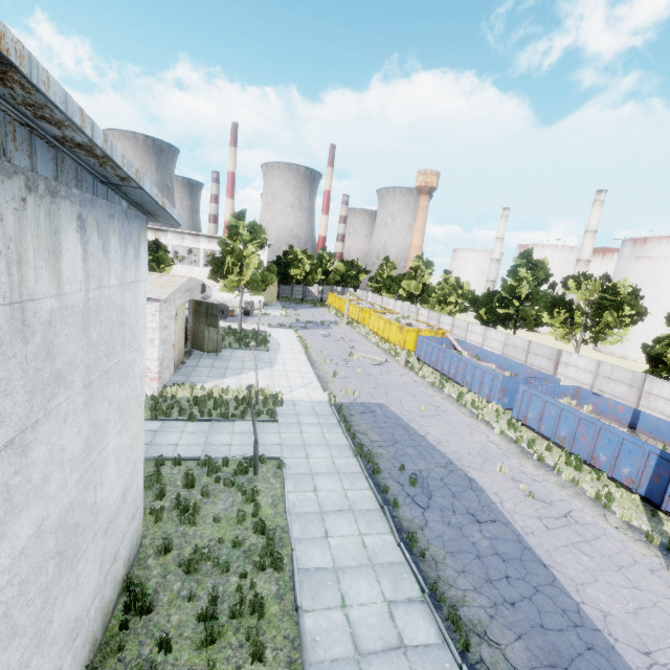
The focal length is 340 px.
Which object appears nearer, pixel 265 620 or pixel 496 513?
pixel 265 620

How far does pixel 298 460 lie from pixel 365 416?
5737mm

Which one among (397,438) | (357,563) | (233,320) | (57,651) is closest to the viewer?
(57,651)

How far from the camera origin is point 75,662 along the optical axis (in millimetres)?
5309

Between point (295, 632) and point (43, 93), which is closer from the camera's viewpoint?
point (43, 93)

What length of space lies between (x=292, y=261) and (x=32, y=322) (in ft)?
249

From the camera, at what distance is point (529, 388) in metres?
18.9

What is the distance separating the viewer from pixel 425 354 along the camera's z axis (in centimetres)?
3036

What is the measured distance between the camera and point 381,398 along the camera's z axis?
20.8 meters

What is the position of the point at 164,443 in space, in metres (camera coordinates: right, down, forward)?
(-6.63, 4.22, 13.06)

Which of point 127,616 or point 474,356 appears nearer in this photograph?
point 127,616

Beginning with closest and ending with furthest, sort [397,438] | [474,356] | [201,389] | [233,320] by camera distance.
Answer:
[397,438] < [201,389] < [474,356] < [233,320]

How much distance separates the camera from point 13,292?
10.8ft

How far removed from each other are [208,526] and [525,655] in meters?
8.00

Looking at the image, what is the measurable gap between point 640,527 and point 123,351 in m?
16.8

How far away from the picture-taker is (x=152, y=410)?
14328mm

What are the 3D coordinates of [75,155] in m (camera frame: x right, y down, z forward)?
(-3.00, -2.08, 3.87)

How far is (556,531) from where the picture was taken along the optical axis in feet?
35.9

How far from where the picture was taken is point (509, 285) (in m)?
32.0

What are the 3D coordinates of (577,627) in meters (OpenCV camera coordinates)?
(5.65, 6.82, 7.80)

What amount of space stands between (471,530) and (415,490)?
217cm

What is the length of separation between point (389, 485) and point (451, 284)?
35868 millimetres

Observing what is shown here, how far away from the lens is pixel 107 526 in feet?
20.2
